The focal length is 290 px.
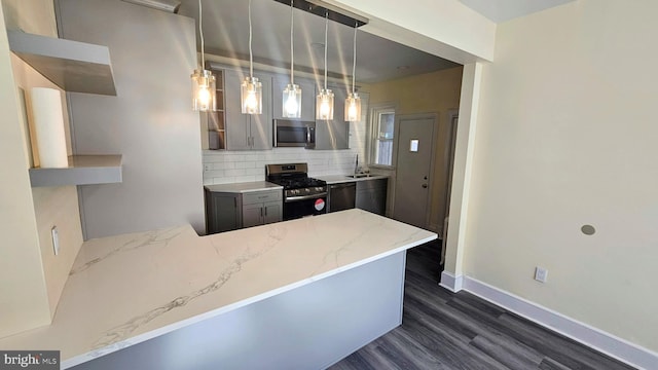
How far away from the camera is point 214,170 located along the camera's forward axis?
12.9 feet

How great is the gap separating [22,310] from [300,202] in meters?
3.21

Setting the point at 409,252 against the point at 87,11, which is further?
the point at 409,252

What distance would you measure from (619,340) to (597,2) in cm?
245

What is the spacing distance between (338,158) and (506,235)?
320cm

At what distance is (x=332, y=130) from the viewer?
189 inches

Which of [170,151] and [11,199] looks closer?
[11,199]

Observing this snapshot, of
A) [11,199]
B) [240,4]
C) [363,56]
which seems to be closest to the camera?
[11,199]

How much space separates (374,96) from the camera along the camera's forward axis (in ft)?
17.8

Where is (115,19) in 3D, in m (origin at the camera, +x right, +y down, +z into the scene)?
(-1.54, -1.20, 2.06)

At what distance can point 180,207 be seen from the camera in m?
2.45

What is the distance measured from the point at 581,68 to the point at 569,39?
248 millimetres

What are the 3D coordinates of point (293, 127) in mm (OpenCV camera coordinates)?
(-532, -857, 4285)

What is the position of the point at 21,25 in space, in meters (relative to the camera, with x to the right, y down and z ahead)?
(-1.20, -0.62, 1.11)

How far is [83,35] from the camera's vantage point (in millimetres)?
1967

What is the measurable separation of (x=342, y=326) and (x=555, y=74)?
2.53 metres

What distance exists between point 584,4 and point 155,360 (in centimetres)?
347

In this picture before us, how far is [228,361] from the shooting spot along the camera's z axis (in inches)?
58.1

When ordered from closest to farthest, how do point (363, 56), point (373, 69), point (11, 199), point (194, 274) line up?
point (11, 199), point (194, 274), point (363, 56), point (373, 69)

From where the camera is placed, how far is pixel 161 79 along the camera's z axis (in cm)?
226

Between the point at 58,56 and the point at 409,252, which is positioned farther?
the point at 409,252

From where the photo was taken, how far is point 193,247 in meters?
1.73

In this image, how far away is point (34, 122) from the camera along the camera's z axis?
3.16 ft
